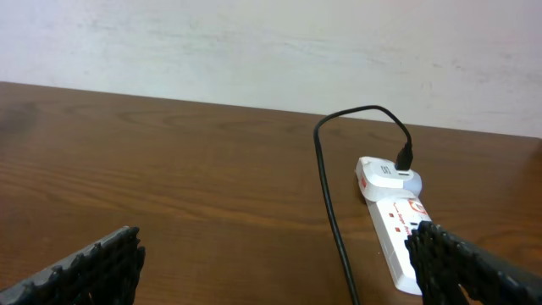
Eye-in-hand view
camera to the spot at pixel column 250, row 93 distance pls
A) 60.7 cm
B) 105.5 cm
A) 60.7 cm
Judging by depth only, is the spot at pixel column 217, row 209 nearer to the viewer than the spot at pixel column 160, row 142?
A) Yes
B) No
A) Yes
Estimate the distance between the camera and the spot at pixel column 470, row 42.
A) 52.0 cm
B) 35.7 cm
A) 52.0 cm
